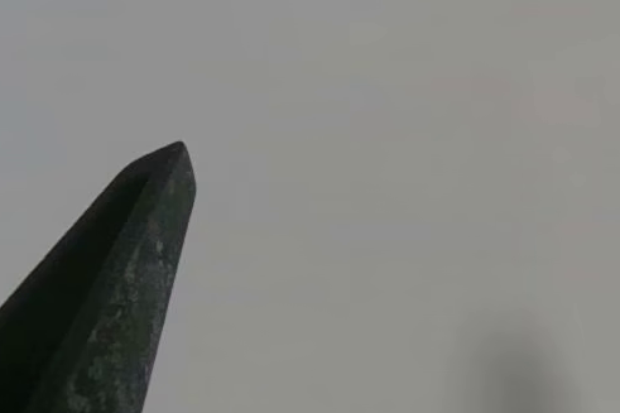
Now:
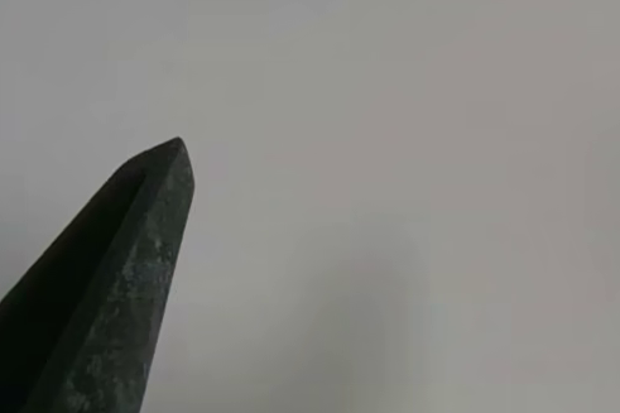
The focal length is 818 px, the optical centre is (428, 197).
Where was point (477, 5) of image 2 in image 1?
[586, 22]
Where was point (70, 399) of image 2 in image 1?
on the gripper
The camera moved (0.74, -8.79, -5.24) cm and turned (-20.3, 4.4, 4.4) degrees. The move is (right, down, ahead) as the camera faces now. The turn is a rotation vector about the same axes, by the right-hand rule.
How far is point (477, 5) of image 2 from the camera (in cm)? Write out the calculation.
Same point in image 1: (586, 22)
Lens distortion: small
Without the rotation = (586, 22) rotated by (20.3, -4.4, -4.4) degrees = (513, -329)
Parallax in y = -329 - 5 = -334 px
Pixels from centre = -329 - 197 = -526 px
Depth = (focal length * move down - pixels from centre * move ahead) / parallax = (818 * (-8.79) - (-526) * (-5.24)) / (-334) = (-7190.22 - 2756.24) / (-334) = -9946.46 / (-334) = 29.8 cm
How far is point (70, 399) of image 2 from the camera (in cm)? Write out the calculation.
Same point in image 1: it moves with the camera, so can't triangulate
Depth by eye: about 7.8 cm
